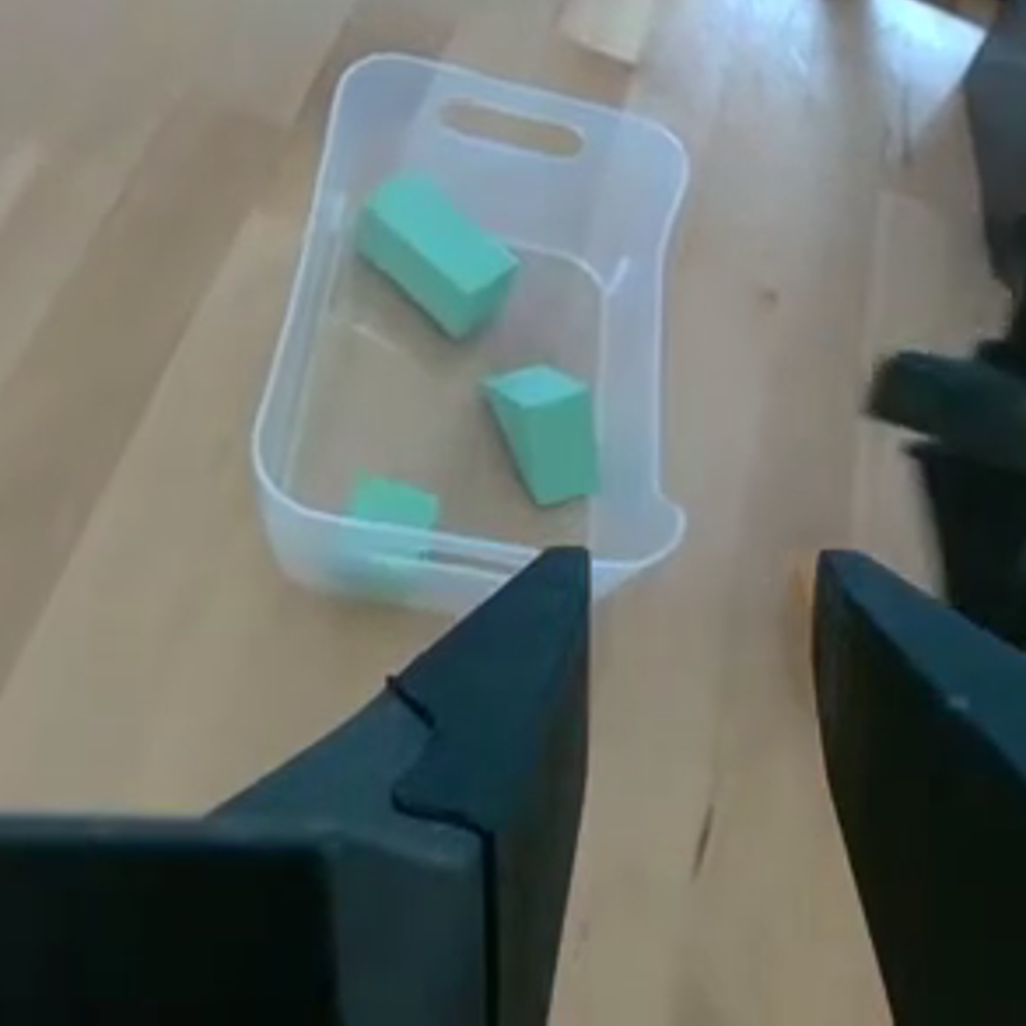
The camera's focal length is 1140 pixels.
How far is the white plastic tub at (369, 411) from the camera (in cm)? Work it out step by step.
Real size ~ 16.2 cm
Edge pixels: (282, 332), (660, 336)
Size in pixels = sqrt((660 - 282)**2 + (336 - 332)**2) = 378 px
Depth = focal length * real size / size in pixels = 1140 * 16.2 / 378 = 48.9 cm
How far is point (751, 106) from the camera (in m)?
0.61
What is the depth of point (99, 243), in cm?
44.7
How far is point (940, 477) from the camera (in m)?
0.36
